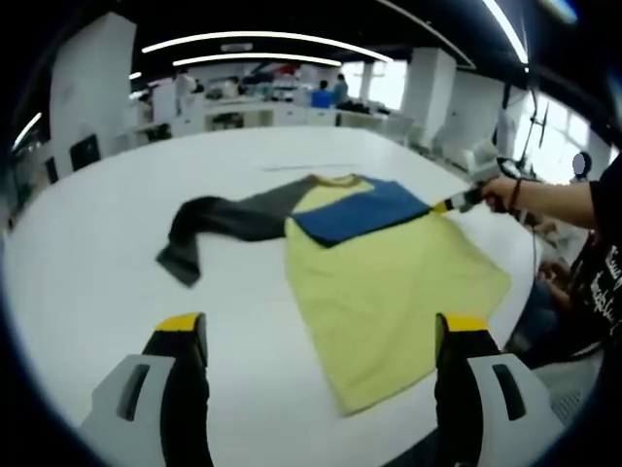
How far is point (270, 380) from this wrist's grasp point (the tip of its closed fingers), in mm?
94

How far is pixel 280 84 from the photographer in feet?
15.588

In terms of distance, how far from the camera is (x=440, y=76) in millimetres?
2859

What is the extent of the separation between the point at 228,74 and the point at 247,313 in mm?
6531

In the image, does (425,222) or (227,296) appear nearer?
(227,296)

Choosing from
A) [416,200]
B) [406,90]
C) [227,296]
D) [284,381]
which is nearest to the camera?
[284,381]

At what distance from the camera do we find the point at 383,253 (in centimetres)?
29.1

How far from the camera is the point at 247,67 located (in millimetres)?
4340

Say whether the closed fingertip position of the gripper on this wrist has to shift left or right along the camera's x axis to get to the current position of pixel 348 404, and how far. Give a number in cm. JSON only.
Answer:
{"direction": "right", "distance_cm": 2.8}

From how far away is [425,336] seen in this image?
0.188 meters

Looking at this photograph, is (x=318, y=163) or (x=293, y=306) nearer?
(x=293, y=306)

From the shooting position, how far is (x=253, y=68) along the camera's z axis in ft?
14.446

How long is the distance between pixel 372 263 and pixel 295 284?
10.9cm

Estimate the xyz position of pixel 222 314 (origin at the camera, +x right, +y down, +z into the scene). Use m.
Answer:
(-0.103, 0.091, 0.188)

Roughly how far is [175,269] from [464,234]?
0.518 m

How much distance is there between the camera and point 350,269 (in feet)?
0.857

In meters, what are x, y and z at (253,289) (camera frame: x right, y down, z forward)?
(-0.075, 0.069, 0.222)

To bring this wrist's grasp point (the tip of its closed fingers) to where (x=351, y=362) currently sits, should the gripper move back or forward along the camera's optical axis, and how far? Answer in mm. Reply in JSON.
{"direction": "forward", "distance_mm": 40}

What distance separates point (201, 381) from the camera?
60mm

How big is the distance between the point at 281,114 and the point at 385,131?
4.226 ft

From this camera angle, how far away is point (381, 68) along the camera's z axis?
4.257 meters

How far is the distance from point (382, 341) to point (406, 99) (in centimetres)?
508.8

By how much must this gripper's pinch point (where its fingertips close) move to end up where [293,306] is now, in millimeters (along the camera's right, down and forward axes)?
(-24, 34, 87)

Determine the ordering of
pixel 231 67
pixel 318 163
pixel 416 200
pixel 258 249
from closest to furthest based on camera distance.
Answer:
1. pixel 258 249
2. pixel 416 200
3. pixel 318 163
4. pixel 231 67

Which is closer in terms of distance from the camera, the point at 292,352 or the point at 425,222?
the point at 292,352

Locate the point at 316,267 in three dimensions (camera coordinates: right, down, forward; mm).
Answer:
(-4, 48, 259)

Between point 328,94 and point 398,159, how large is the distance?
2.114m
